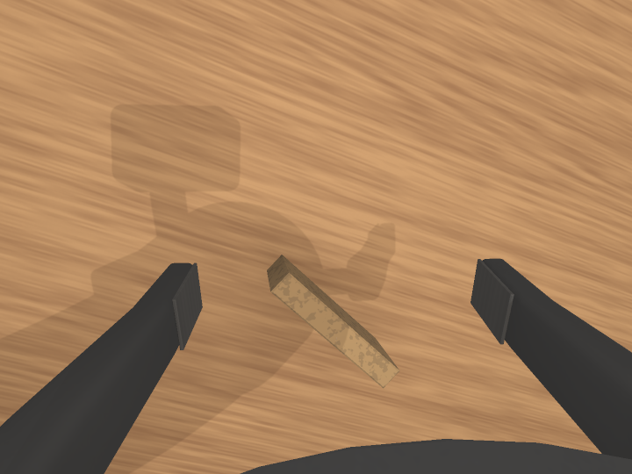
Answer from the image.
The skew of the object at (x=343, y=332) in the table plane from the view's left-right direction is 44°.
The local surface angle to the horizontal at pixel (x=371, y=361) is 0°.
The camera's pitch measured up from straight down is 14°.
